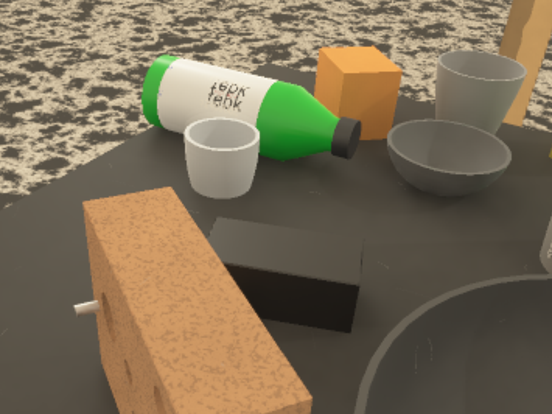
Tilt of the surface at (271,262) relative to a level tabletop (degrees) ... 2 deg
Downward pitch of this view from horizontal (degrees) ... 31 deg
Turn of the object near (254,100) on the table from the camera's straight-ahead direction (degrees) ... 68 deg
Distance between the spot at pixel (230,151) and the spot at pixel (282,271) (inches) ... 5.1 in
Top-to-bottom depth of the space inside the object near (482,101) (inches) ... 2.4 in
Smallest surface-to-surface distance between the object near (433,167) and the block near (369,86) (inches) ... 1.3 in
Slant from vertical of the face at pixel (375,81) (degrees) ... 0 deg
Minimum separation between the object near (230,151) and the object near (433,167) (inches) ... 3.8 in
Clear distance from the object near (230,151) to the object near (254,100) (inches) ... 0.3 in
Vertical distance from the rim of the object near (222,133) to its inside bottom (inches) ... 1.5 in
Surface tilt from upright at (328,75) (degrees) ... 0 deg
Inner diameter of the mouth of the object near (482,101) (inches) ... 2.6 in
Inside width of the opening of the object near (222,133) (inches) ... 1.9 in
